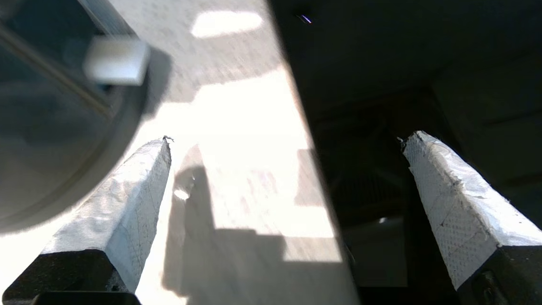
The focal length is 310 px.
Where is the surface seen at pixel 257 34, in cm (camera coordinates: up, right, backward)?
(5.4, -0.6, -14.3)

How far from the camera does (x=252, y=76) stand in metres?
0.137

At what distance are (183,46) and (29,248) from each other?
114 mm

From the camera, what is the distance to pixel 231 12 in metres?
0.149

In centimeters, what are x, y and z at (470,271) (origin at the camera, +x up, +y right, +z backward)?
(-2.5, 4.2, -6.5)

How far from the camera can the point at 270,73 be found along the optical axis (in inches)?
5.36

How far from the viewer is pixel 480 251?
0.204 ft

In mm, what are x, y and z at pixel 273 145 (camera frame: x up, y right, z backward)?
(3, 1, -127)

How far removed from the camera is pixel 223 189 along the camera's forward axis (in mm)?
124

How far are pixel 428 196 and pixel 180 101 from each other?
0.106 metres

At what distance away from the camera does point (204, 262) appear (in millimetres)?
116

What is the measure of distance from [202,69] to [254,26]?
0.031m

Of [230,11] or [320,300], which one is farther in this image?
[230,11]

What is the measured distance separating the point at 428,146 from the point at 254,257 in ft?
0.232

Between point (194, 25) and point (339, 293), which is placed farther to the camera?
point (194, 25)

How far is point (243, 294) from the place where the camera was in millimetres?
112

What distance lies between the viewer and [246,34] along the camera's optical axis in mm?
144

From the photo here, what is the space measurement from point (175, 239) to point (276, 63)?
0.085m

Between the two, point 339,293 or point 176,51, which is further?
point 176,51

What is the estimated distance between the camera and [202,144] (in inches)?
5.14

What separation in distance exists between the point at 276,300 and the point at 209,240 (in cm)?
3.4
